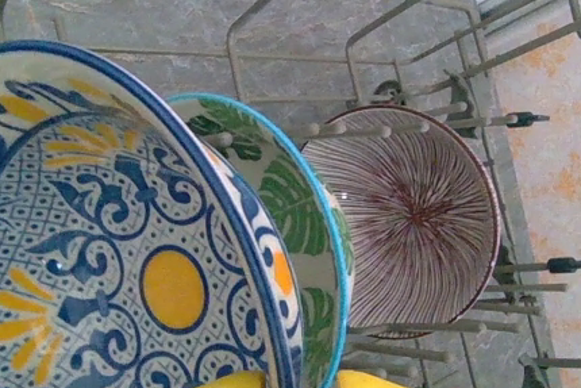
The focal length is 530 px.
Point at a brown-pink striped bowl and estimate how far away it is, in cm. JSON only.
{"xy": [412, 189], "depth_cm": 28.7}
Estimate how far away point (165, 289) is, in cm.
14.5
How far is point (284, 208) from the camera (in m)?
0.207
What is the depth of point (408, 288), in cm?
27.4
